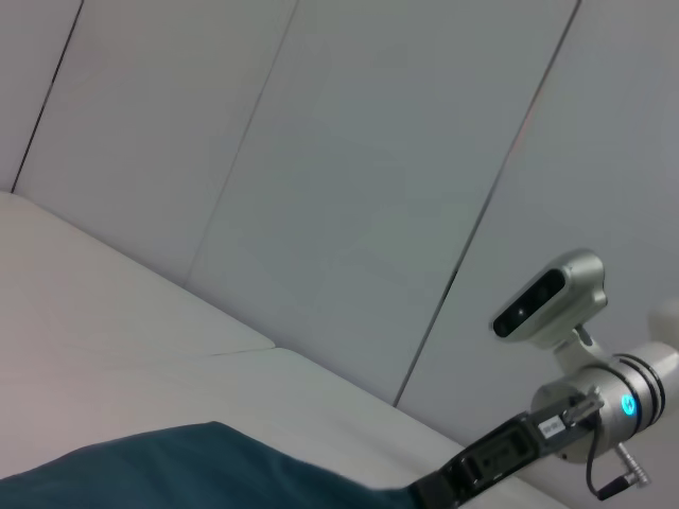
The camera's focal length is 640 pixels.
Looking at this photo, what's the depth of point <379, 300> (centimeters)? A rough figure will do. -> 89 centimeters
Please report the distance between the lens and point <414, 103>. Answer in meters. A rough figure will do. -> 0.88 meters
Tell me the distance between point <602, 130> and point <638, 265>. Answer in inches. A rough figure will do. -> 7 inches
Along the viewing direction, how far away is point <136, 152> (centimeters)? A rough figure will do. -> 106 centimeters
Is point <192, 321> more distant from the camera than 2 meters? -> nope
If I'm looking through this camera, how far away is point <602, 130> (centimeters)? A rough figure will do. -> 78 centimeters
